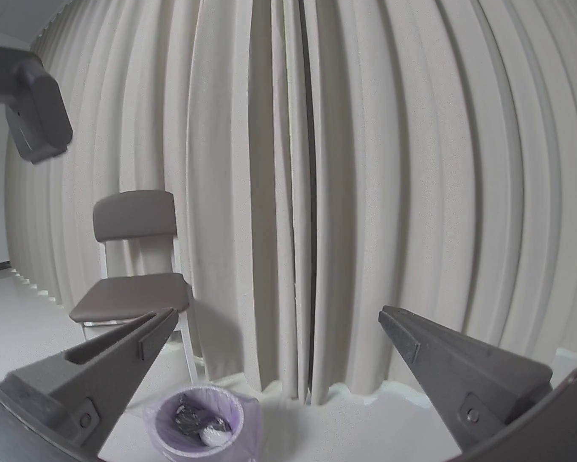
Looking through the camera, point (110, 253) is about 889 mm away.
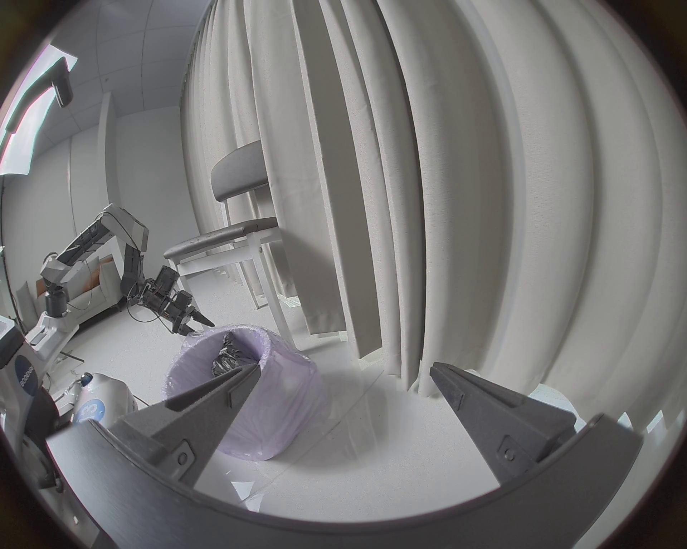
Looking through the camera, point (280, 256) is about 892 mm away.
